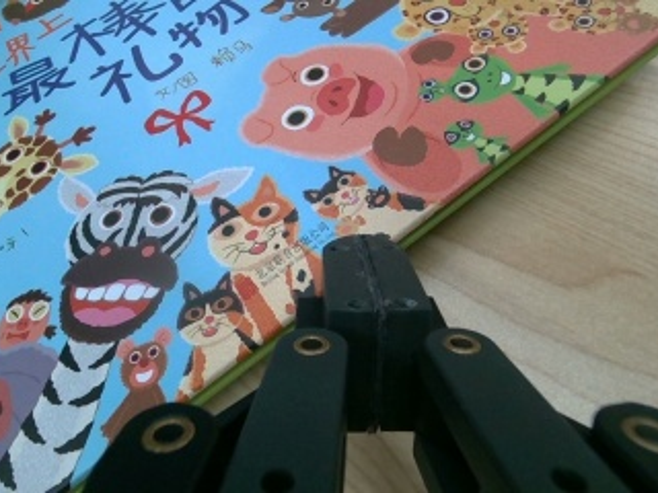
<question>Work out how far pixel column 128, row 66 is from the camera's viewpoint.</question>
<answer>0.165 m</answer>
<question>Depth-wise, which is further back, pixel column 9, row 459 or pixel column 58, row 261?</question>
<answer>pixel column 58, row 261</answer>
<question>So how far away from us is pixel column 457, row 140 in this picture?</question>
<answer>0.117 m</answer>
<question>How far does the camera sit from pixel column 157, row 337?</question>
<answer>0.110 m</answer>
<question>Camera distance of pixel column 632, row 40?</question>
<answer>0.113 m</answer>
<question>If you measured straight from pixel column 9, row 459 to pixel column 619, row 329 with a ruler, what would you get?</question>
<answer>0.139 m</answer>
